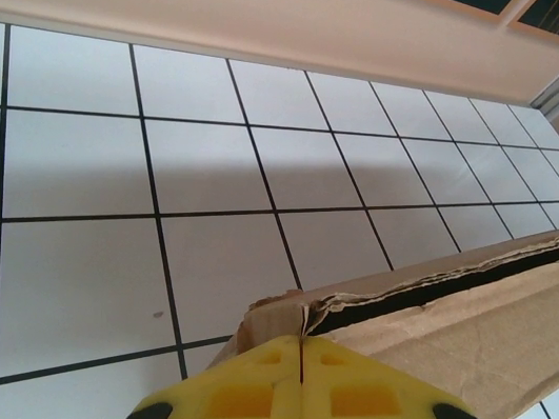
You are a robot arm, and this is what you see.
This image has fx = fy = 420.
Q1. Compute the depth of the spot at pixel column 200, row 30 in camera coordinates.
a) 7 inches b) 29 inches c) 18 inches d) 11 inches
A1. c

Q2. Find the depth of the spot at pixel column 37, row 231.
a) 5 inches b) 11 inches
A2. b

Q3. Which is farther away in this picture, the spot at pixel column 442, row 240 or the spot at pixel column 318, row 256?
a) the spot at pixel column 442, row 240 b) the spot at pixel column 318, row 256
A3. a

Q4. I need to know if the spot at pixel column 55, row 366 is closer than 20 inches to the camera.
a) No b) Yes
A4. b

